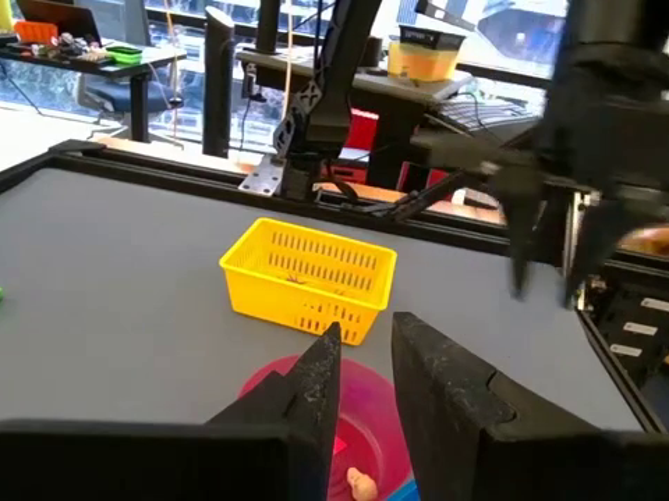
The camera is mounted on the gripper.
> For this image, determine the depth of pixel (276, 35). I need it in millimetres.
1075 millimetres
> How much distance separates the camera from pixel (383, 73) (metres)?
1.036 metres
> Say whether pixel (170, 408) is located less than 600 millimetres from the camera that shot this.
Yes
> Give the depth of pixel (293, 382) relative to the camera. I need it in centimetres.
6.8 centimetres
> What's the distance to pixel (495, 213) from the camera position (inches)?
32.6 inches
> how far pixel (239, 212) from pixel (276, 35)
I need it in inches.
25.1 inches
